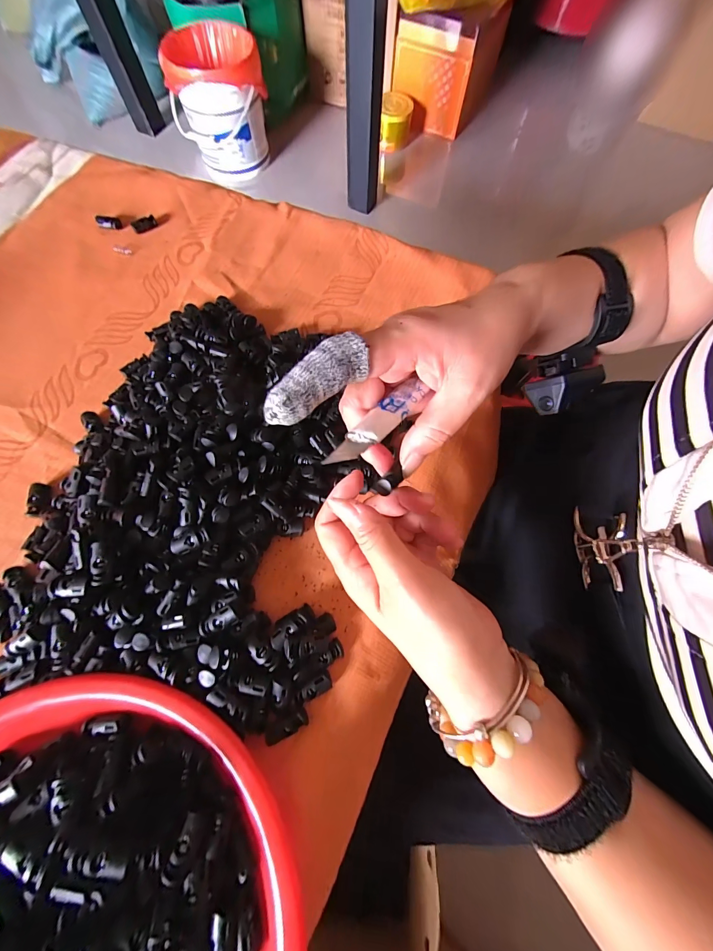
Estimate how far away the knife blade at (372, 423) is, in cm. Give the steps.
Endpoints: (324, 465), (425, 384)
Real size ≈ 6.8 cm
Apparent size = √((425 − 324)² + (465 − 384)²) = 129 px
Focal length ≈ 340 px
Distance from the camera = focal length × real size ÷ apparent size = 340 × 6.8 ÷ 129 = 17.9 cm
